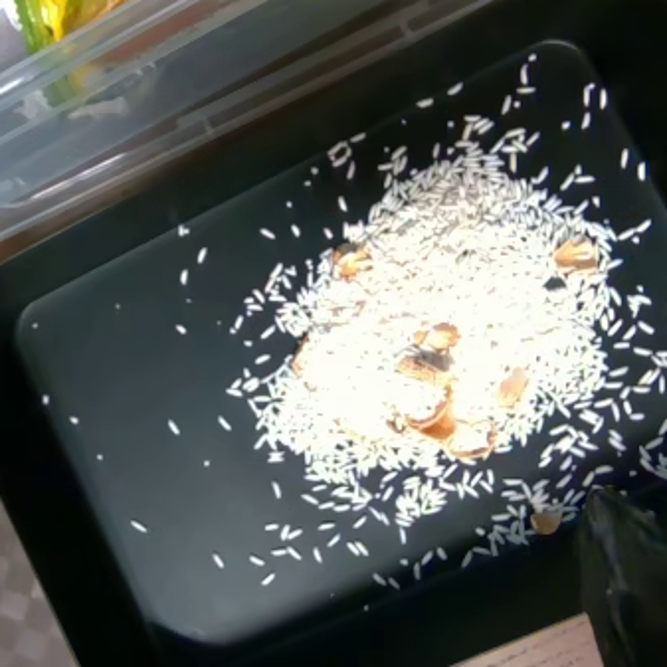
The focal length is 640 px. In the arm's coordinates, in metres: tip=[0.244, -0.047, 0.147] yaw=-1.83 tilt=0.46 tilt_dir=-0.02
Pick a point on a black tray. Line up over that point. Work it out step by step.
Black tray: pixel (40, 337)
Spot straight below the gripper: (300, 405)
Gap right in the picture ~ -0.107 m
Gap up in the picture ~ 0.025 m
Picture right, in the arm's axes = (cos(yaw), sin(yaw)) = (cos(-1.83), sin(-1.83)) = (-0.256, -0.967)
Picture up, in the arm's axes = (-sin(yaw), cos(yaw)) = (0.967, -0.256)
Move = gap right * picture right + gap up * picture up = -0.107 * (-0.256, -0.967) + 0.025 * (0.967, -0.256) = (0.052, 0.097) m
Goal = tip + move = (0.244, -0.047) + (0.052, 0.097) = (0.296, 0.050) m
Length of the move = sqrt(0.052**2 + 0.097**2) = 0.110 m
Lined up before moving (within 0.02 m)? 0.110 >= 0.02, so no
